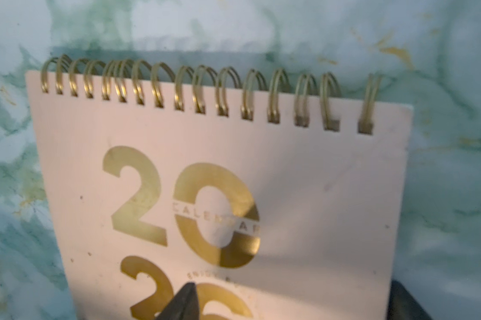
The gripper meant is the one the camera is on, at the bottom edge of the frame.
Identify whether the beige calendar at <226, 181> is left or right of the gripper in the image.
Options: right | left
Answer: left
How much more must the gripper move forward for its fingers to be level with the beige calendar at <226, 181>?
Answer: 17 mm.
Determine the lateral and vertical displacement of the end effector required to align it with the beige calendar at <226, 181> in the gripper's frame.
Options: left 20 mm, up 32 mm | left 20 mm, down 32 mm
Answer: left 20 mm, up 32 mm
